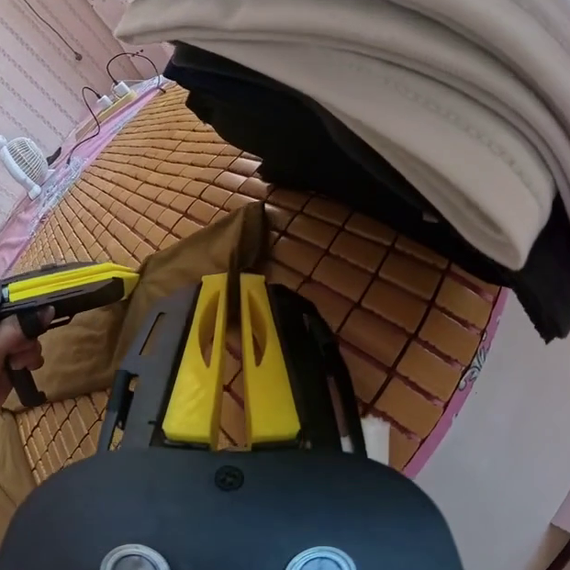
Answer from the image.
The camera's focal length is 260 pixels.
Which is farther away in this picture, the point at (444, 329) or the point at (69, 336)? The point at (69, 336).
Range to the point at (424, 346), in centimetres? 13.9 centimetres.
What's the z-distance of the point at (342, 255) from the camera, in centimetres? 17.9 centimetres.
From this vantage point, how far off is the point at (23, 423), in centimetres? 18.9 centimetres.
